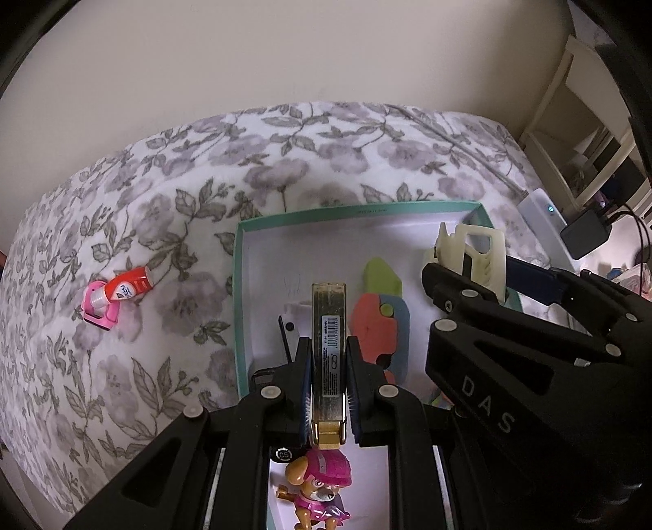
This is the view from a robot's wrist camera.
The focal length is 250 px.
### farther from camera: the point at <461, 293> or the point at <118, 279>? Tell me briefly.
the point at <118, 279>

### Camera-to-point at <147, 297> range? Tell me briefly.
Looks like 20.4 cm.

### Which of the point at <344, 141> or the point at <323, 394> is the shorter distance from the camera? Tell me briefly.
The point at <323, 394> is nearer.

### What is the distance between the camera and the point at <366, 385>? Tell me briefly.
Depth: 8.1 cm.

